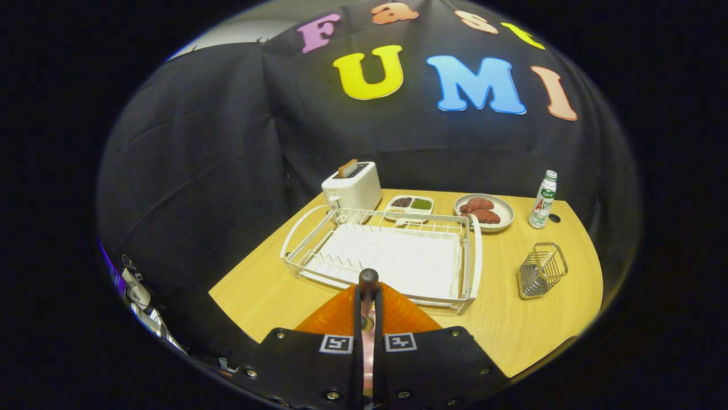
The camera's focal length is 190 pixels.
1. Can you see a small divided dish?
yes
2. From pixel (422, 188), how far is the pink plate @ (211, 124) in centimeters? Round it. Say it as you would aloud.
not found
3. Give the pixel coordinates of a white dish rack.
(392, 256)
